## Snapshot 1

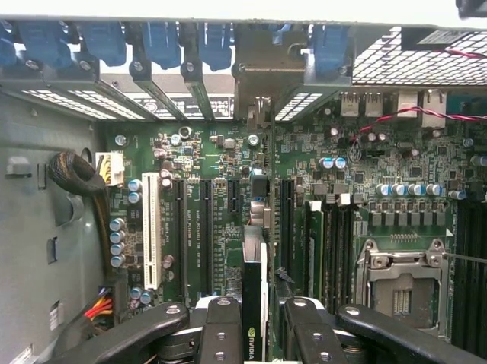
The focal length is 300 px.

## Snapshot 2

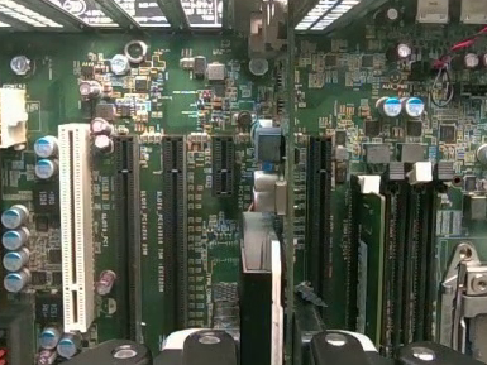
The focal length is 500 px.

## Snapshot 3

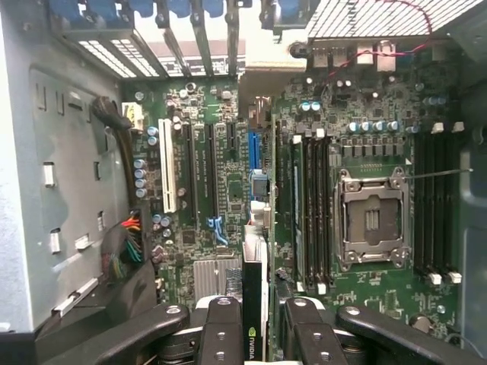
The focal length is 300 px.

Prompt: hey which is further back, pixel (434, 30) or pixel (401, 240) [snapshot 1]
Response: pixel (401, 240)

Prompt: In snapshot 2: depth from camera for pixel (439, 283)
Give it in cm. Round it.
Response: ~23 cm

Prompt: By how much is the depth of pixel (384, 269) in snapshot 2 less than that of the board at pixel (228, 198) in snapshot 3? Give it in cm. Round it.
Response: 8 cm

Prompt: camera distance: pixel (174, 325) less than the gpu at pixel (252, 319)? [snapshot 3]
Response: yep

